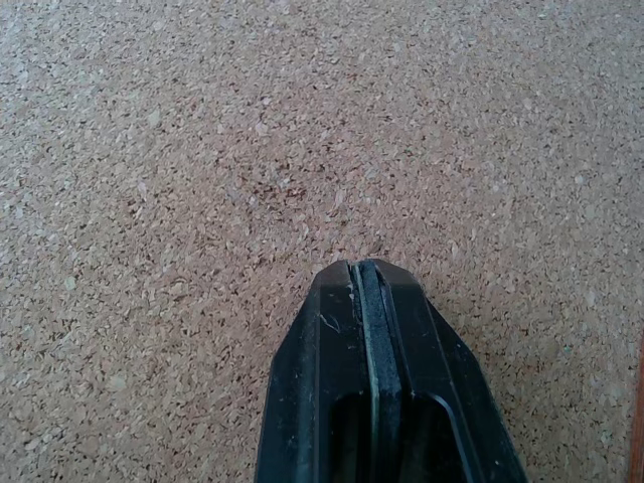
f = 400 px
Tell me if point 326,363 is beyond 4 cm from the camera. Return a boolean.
True
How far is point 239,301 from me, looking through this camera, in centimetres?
10.3
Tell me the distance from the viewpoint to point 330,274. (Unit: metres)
0.093
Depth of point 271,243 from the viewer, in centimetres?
10.9
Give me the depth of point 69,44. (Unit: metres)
0.130
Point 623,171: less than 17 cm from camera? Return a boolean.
True
